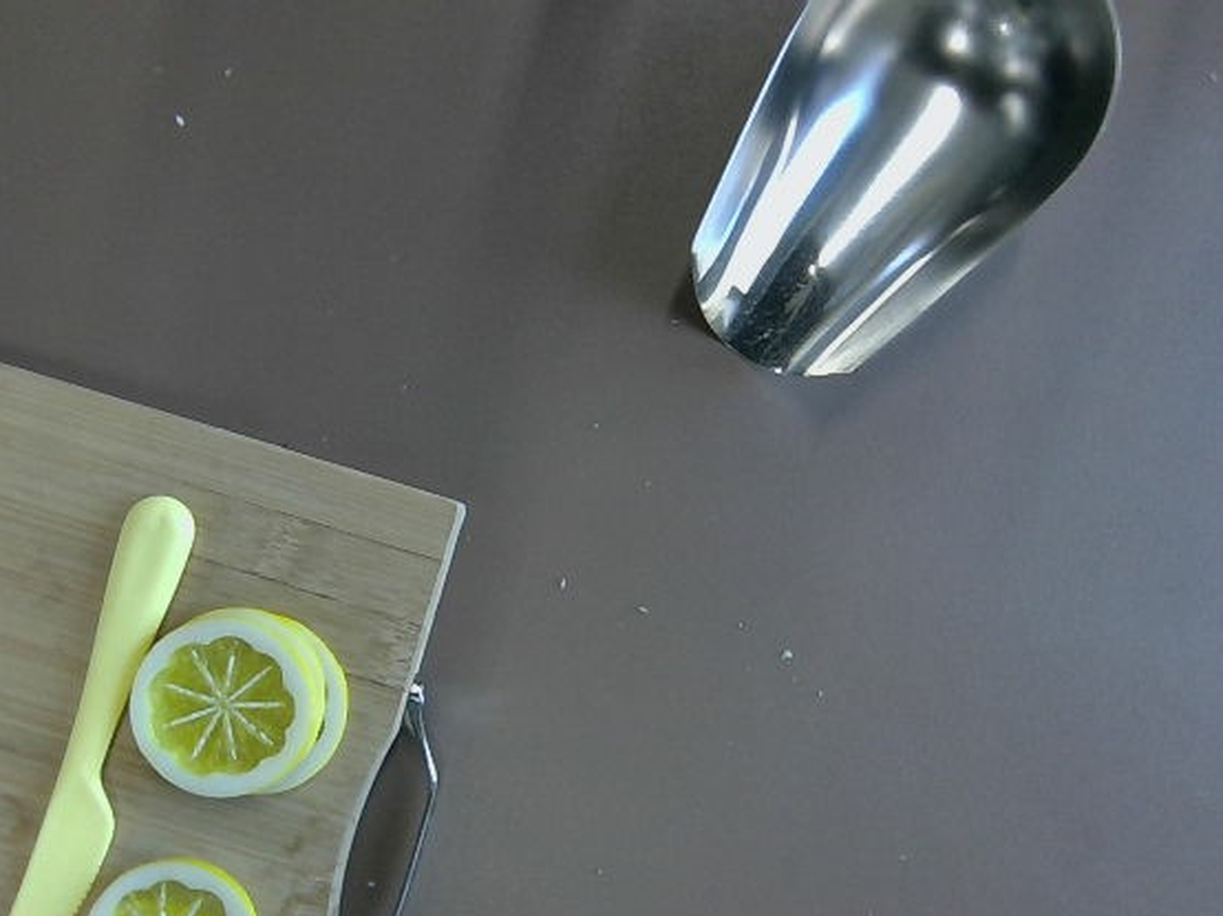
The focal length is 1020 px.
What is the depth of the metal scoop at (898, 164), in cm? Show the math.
Physical size ≈ 9.1 cm
Endpoints: (760, 95), (1019, 224)
Size in pixels = √((1019 − 760)² + (224 − 95)²) = 289 px
Depth = focal length × physical size ÷ size in pixels = 1020 × 9.1 ÷ 289 = 32.1 cm
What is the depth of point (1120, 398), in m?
0.348
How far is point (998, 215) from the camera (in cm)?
32.2
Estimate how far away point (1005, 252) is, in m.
0.347
